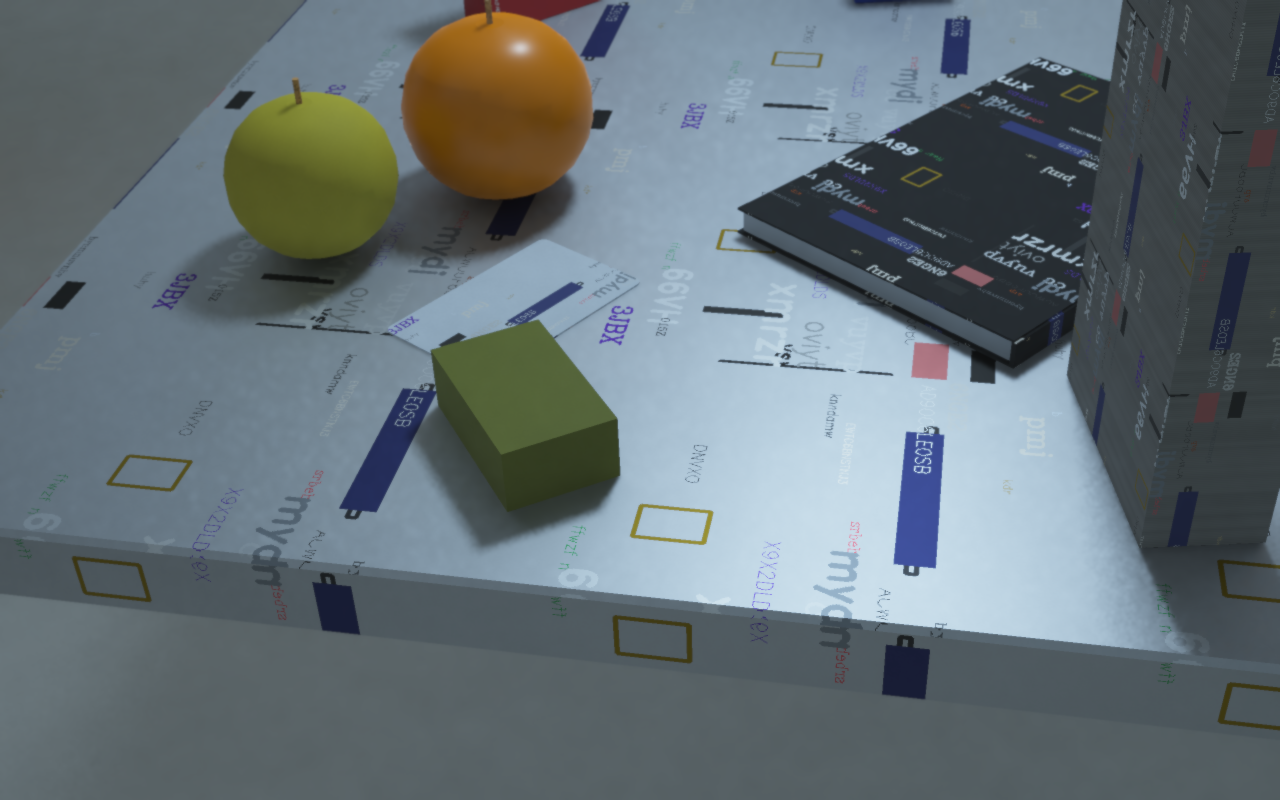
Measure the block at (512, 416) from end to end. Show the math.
Physical size: about 5.0 cm
Edges: (457, 434), (594, 390)
Size in pixels = sqrt((594 - 457)^2 + (434 - 390)^2) = 144 px
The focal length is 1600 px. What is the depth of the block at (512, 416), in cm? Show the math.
Distance from the camera = focal length * physical size / size in pixels = 1600 * 5.0 / 144 = 55.6 cm
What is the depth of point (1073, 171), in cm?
65.8
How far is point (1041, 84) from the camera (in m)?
0.73
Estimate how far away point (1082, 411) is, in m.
0.54
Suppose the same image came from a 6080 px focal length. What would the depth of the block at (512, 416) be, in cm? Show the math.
Distance from the camera = focal length * physical size / size in pixels = 6080 * 5.0 / 144 = 211.1 cm
